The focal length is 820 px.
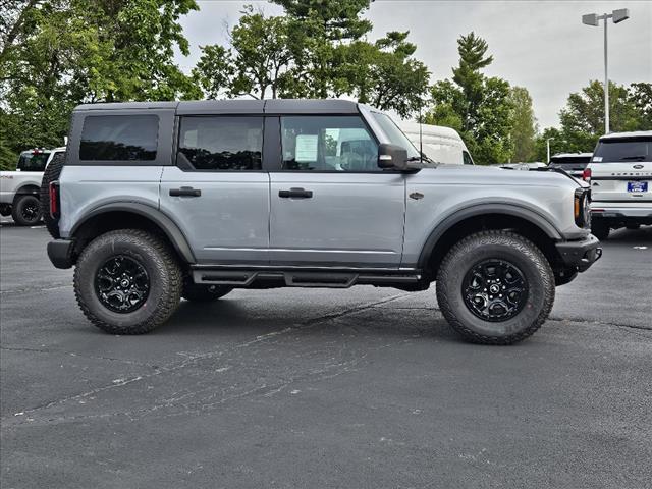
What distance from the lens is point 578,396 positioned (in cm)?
499

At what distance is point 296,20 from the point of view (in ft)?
168

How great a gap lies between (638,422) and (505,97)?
67.9 metres

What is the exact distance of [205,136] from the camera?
7.06m

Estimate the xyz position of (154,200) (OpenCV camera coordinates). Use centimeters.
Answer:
(-147, -38, 701)

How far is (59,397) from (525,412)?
9.36ft

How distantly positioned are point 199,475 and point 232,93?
44274mm

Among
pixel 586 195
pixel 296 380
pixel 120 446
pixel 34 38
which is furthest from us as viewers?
pixel 34 38

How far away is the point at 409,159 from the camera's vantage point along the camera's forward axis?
686cm

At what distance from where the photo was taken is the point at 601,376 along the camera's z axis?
5.49 meters

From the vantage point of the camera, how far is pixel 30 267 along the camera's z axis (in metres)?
12.9

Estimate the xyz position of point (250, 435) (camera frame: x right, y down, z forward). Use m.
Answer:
(-0.40, 1.01, 4.33)

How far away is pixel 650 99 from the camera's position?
69.9m

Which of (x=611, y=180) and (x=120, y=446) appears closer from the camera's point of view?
(x=120, y=446)

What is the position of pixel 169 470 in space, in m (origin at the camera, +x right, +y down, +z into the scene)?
(-0.73, 1.06, 3.85)

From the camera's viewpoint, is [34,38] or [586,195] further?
[34,38]

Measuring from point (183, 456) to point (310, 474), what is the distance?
67 cm

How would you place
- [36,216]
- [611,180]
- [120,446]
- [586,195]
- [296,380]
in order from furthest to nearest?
1. [36,216]
2. [611,180]
3. [586,195]
4. [296,380]
5. [120,446]

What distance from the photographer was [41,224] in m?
24.5

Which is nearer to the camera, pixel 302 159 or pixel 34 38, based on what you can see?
pixel 302 159

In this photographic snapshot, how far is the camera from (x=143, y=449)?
414 centimetres

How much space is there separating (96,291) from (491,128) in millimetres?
61153

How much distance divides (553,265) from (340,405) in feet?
9.53
